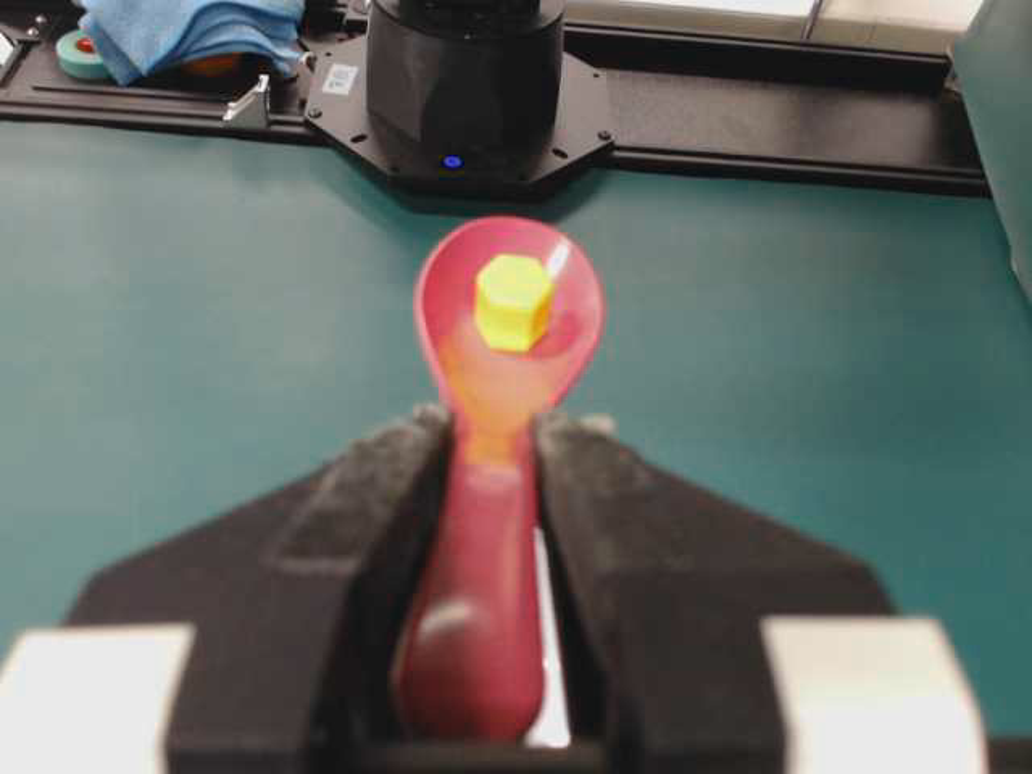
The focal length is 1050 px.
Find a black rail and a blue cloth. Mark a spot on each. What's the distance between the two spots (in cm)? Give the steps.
Black rail: pixel (773, 121), depth ~ 77.5 cm
Blue cloth: pixel (186, 29), depth ~ 70.5 cm
Gap across the image ~ 41.5 cm
Depth gap = 77.5 - 70.5 = 7.0 cm
Total distance = sqrt(gap across the image**2 + depth gap**2) = sqrt(41.5**2 + 7.0**2) = 42.1 cm
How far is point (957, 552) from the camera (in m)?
0.50
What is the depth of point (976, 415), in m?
0.57
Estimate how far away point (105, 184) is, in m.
0.64
